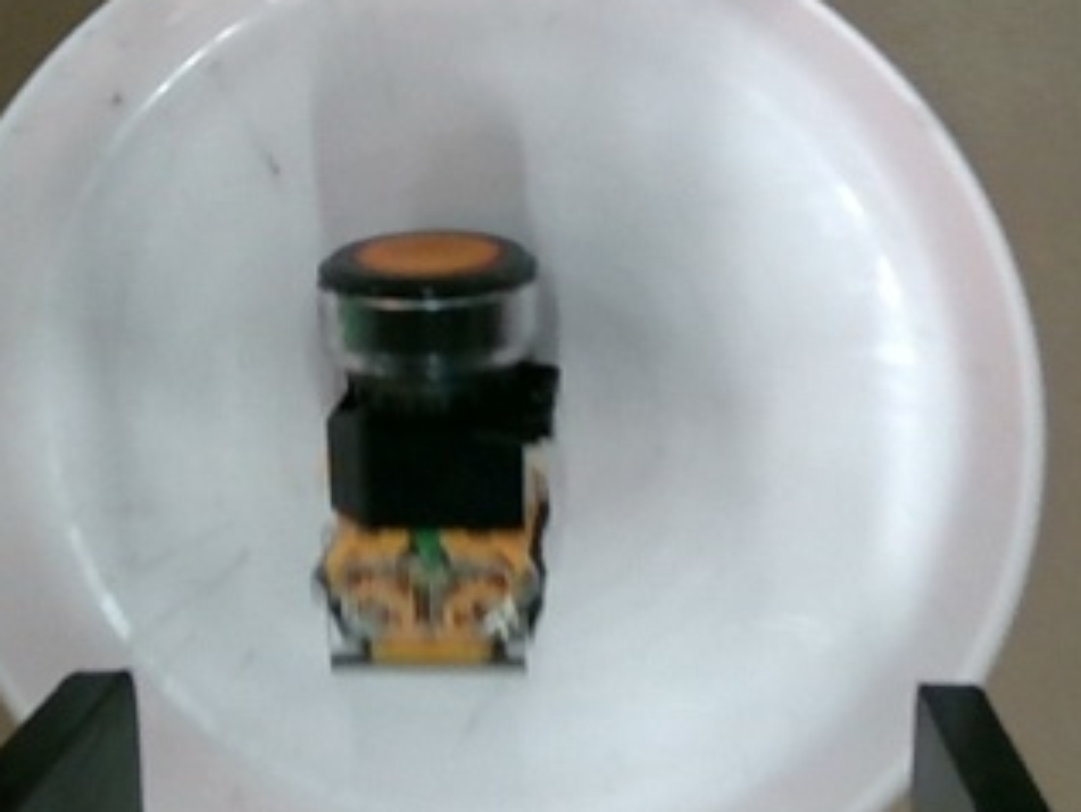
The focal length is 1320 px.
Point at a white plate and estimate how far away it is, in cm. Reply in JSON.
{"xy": [796, 339], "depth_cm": 22.7}
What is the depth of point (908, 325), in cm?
22.4
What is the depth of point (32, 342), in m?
0.225
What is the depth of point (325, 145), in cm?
22.2
